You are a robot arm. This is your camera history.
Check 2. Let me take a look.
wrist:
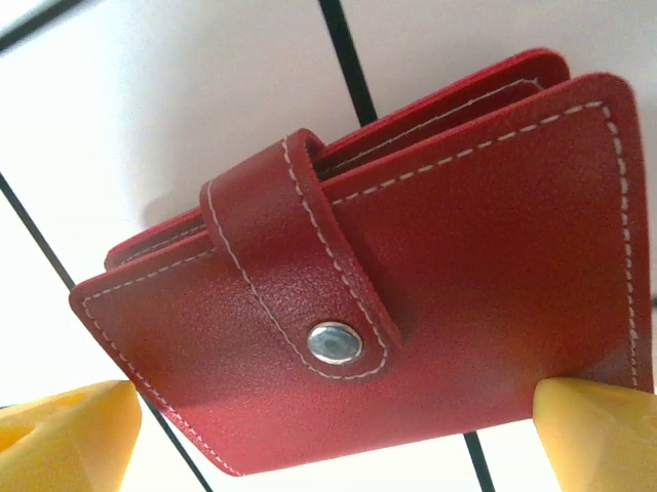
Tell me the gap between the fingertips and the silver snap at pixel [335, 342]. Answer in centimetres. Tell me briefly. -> 2.6 cm, roughly.
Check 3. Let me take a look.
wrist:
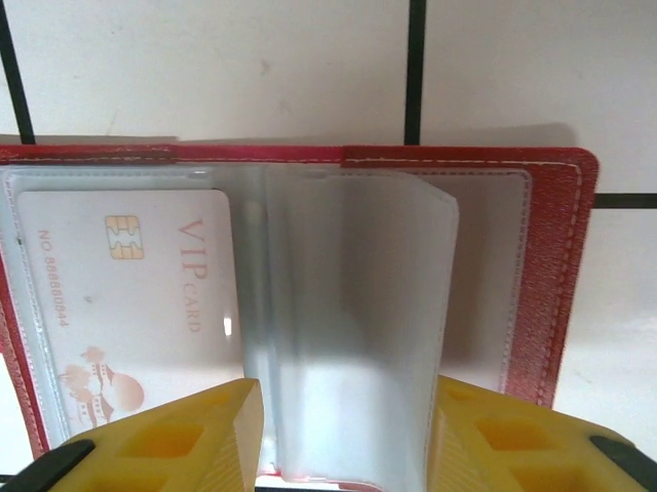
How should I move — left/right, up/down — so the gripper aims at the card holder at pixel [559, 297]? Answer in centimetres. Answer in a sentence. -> The move is 5.5 cm to the right and 1.8 cm up.
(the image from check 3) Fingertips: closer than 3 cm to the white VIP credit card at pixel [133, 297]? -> nope
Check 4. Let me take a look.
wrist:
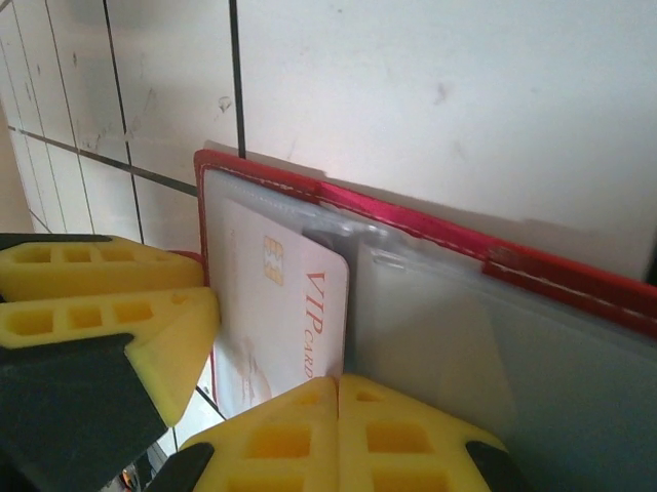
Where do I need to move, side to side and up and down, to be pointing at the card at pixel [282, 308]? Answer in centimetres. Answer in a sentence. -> Correction is 1.4 cm to the left and 1.0 cm up.
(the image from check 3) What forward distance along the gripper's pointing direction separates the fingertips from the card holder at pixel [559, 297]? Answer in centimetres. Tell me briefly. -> Looks like 1.6 cm.
